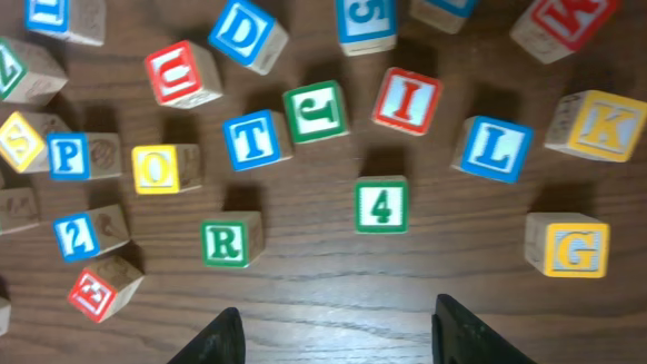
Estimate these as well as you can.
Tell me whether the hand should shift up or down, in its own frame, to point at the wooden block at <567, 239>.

down

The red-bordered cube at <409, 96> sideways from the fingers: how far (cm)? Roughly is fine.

4 right

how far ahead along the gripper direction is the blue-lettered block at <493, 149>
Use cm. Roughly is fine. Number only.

11

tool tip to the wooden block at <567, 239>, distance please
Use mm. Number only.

161

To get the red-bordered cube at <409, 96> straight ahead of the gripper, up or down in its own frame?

up

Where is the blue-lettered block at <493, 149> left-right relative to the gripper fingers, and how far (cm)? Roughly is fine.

9 right

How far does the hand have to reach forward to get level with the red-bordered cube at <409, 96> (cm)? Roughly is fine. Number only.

13

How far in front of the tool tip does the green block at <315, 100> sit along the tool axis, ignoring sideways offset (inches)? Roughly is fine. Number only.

5

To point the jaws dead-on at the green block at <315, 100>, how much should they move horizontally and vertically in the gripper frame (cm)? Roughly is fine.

1 left, 4 up

